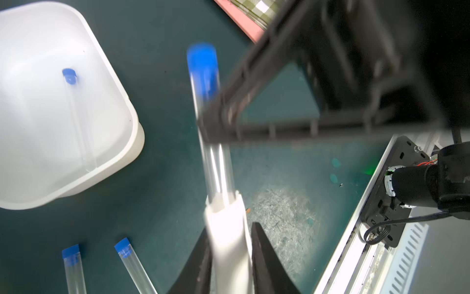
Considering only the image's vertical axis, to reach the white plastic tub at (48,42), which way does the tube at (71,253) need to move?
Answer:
up
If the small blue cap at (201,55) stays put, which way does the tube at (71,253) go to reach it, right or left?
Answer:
right
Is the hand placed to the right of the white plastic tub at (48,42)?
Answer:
yes
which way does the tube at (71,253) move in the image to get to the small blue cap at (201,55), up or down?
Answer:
up
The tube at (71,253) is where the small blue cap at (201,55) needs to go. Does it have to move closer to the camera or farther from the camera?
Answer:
farther
